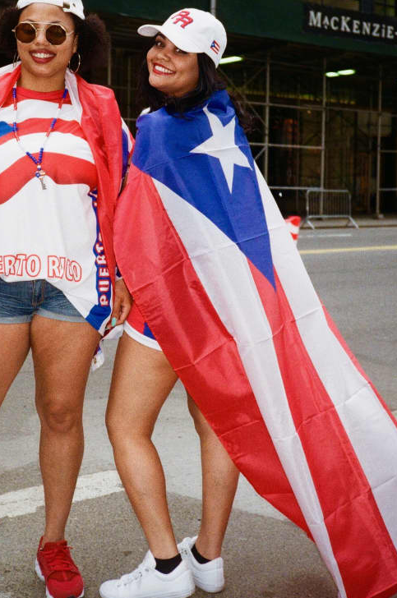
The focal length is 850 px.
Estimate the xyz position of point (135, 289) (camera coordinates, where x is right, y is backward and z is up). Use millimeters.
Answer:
(-202, -2704, 31)

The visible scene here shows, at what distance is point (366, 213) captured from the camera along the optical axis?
92.5ft

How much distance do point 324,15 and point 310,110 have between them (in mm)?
4878

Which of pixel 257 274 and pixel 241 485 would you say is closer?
pixel 257 274

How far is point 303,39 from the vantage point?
20.7 meters

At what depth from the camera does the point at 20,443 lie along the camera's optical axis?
4.35m

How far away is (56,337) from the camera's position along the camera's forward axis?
8.89ft

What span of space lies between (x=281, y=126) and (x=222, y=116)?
23.5m

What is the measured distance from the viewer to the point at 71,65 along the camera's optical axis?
3.00 meters

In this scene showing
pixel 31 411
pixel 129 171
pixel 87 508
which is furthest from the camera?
pixel 31 411

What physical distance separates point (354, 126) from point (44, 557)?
26163 millimetres

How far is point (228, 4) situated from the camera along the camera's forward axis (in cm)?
1938

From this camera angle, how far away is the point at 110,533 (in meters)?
3.31

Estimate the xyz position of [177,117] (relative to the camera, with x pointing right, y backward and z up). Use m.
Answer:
(-0.06, -2.65, 0.57)

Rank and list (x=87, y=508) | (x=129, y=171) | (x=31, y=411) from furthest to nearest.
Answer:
(x=31, y=411) → (x=87, y=508) → (x=129, y=171)

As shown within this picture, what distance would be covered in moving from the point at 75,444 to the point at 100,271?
1.97 ft

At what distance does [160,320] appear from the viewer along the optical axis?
2687mm

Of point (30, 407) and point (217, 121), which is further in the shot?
point (30, 407)

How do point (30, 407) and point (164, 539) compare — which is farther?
point (30, 407)

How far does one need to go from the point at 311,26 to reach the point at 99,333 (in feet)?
63.5

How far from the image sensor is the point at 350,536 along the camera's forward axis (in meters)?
2.67

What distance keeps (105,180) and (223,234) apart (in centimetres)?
43

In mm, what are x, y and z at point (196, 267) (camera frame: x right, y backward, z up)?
(-5, -2705, 101)
